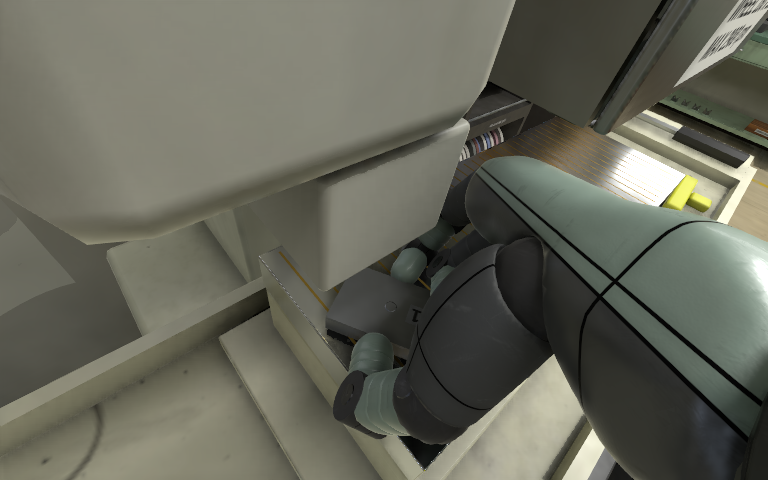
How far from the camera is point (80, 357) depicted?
101.4 cm

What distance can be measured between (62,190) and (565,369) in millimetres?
89

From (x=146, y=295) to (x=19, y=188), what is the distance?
0.576 meters

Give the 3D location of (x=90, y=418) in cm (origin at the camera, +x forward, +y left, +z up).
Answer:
(23.4, 20.2, -12.3)

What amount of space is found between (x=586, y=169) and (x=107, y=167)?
1.296ft

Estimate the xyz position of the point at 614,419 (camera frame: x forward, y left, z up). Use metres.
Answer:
(0.063, -0.043, -0.033)

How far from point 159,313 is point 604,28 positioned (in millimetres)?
569

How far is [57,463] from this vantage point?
8.48 inches

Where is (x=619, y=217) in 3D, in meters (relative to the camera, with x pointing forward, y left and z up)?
(0.074, -0.051, 0.005)

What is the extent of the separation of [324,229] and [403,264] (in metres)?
0.138

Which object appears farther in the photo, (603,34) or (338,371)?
(338,371)

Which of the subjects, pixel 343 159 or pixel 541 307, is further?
pixel 541 307

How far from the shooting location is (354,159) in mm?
54

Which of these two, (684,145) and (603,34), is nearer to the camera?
(603,34)

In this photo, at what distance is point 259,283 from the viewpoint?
29.1 cm

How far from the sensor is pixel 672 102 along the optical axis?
121.51 inches

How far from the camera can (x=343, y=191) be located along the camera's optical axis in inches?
2.42

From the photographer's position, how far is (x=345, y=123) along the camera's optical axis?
45mm

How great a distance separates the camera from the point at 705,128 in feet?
10.832

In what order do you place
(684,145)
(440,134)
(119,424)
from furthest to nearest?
(684,145) > (119,424) > (440,134)

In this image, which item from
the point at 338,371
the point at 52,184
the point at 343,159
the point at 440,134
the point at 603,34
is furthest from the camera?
the point at 338,371

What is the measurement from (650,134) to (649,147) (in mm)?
27

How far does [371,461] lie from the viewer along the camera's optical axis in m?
0.215
